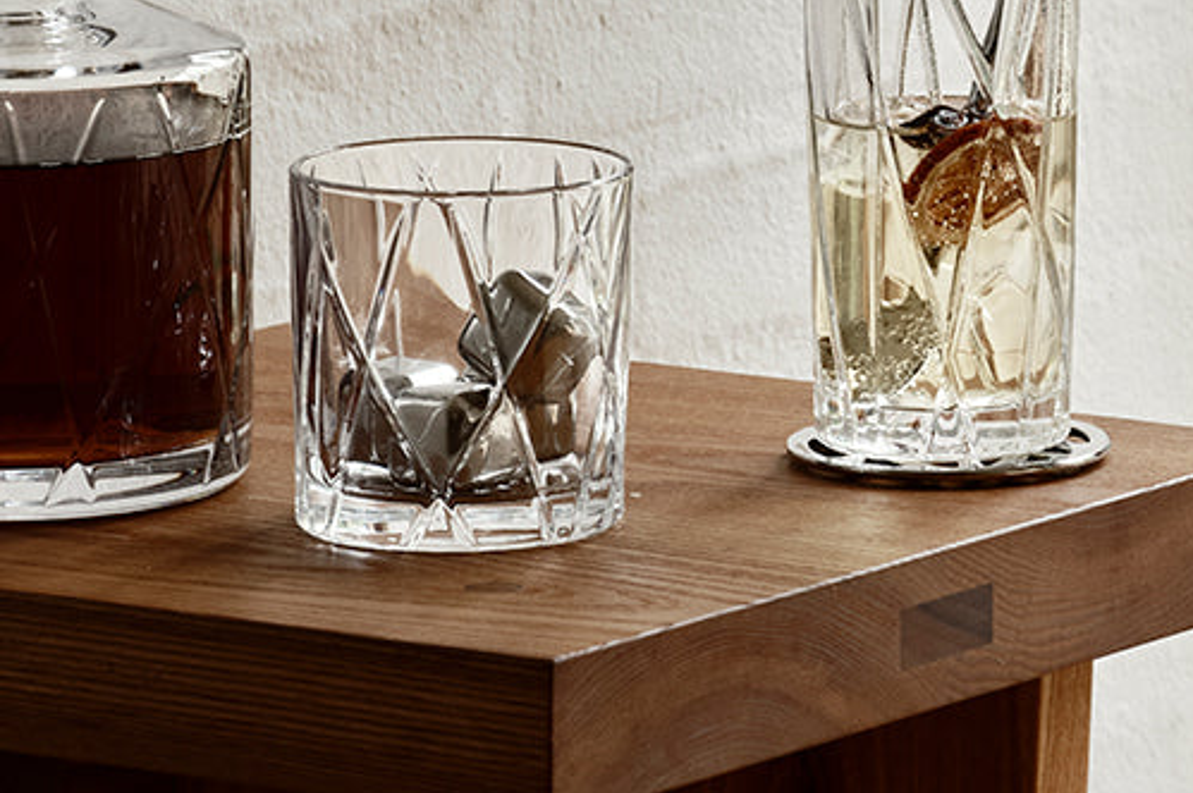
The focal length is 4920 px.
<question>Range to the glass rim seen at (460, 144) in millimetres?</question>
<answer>1242</answer>
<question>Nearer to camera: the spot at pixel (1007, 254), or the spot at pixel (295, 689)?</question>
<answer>spot at pixel (295, 689)</answer>
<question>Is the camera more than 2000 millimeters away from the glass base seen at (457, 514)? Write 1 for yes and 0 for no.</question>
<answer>0</answer>
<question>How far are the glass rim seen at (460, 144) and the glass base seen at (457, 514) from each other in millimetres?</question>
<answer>106</answer>
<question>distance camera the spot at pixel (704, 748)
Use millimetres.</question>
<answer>1135</answer>
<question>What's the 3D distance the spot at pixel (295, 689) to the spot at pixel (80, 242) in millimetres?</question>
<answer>137</answer>
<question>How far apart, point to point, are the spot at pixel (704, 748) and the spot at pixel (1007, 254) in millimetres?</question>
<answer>210</answer>
